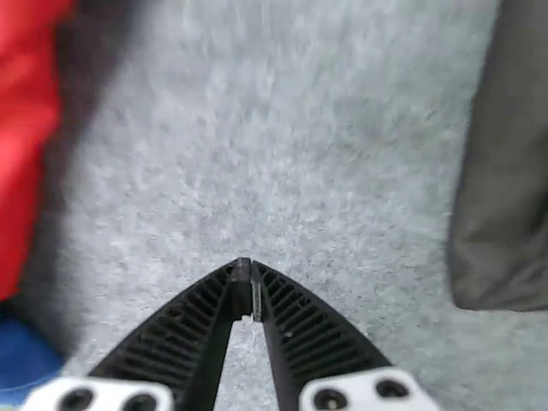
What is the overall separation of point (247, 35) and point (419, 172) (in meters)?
0.096

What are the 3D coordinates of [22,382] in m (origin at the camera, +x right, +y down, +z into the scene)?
(-0.107, 0.080, 0.172)

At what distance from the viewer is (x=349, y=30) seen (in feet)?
0.521

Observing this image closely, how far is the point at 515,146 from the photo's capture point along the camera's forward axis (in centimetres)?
16.8

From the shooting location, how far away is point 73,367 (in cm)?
21.2

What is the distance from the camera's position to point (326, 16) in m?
0.157

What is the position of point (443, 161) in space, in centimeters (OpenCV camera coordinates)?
(8.0, -1.8, 17.4)

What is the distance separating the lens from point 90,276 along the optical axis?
0.194m

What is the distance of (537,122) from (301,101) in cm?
10.1

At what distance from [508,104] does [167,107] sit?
0.146 meters

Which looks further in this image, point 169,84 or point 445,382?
point 445,382

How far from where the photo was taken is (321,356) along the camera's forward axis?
0.280 ft

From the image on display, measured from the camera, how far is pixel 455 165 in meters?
0.175

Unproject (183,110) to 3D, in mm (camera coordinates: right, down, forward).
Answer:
(-35, -40, 169)

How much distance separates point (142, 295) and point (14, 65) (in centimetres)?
11.7

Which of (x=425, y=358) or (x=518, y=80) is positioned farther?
(x=425, y=358)

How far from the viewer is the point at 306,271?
0.192m

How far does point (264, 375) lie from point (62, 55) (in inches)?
7.21

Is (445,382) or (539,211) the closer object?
(539,211)

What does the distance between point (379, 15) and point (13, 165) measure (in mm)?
155

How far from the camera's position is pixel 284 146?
0.173 metres
